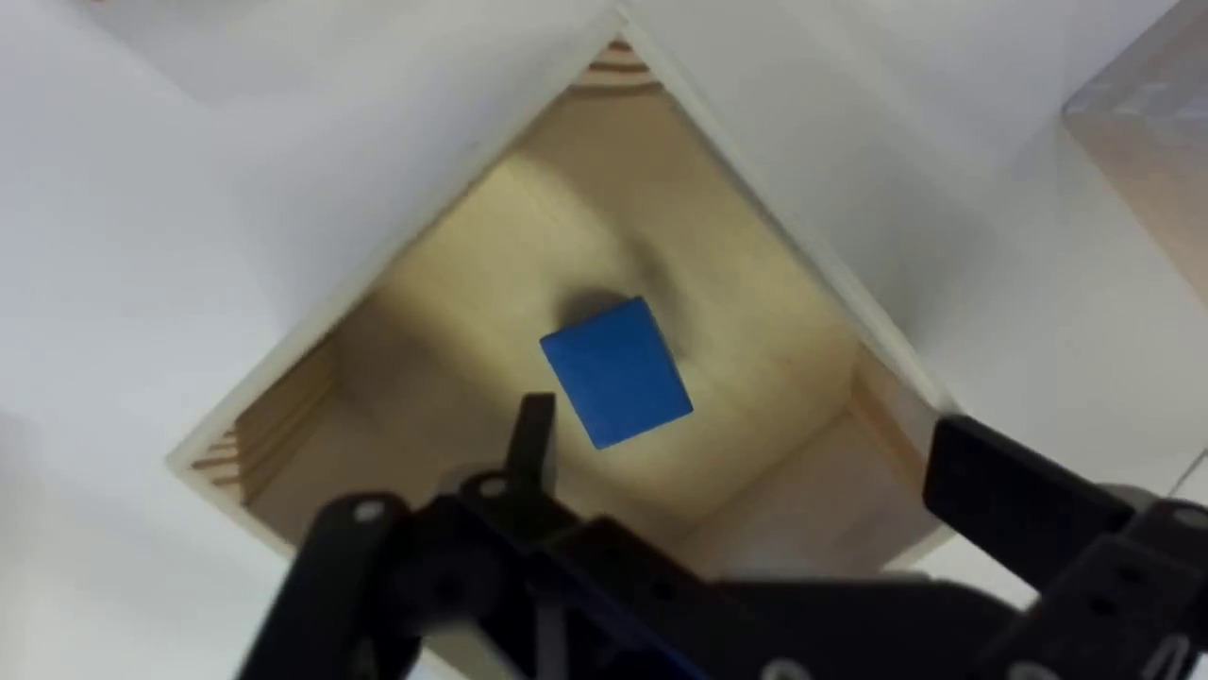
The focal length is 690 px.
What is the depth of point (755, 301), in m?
0.200
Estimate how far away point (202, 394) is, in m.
0.209
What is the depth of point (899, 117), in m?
0.185
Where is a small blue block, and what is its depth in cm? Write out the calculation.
Location: (610, 357)
Endpoints: (591, 317), (641, 432)
Size in pixels = √((641 − 591)² + (432 − 317)²) = 125 px
Physical size ≈ 3.4 cm
Distance = focal length × physical size ÷ size in pixels = 690 × 3.4 ÷ 125 = 18.8 cm
